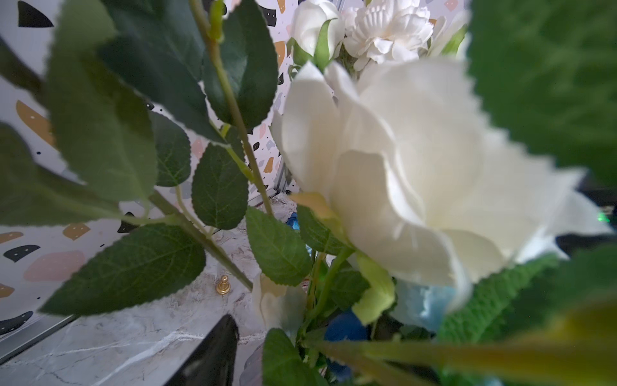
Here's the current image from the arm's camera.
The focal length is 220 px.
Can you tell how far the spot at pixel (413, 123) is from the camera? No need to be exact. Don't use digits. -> fifty-five millimetres
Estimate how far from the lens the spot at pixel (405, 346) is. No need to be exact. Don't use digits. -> sixty-one millimetres
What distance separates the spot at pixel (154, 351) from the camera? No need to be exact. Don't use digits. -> three hundred twelve millimetres
